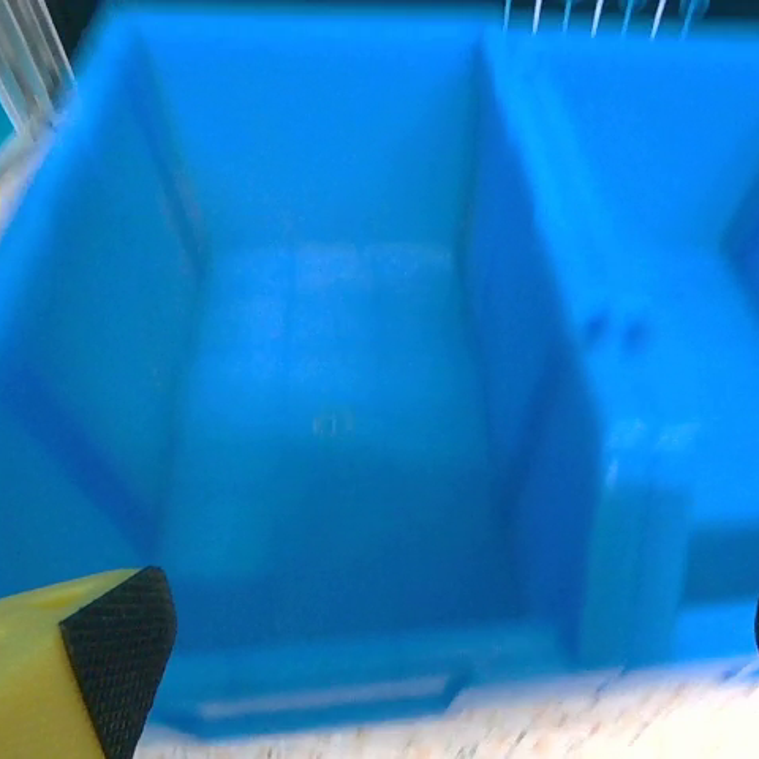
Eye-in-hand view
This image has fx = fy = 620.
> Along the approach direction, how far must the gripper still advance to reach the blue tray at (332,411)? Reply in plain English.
Moving straight along its axis, the tool tip reaches the level of the blue tray at (332,411) after 15.4 cm.
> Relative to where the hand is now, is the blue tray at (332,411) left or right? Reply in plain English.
Horizontally, the blue tray at (332,411) is offset from the gripper to the left.
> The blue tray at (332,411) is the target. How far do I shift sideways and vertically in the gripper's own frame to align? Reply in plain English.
To line the gripper up with the blue tray at (332,411) in its own frame, it should move 5.6 cm left and 5.6 cm down.
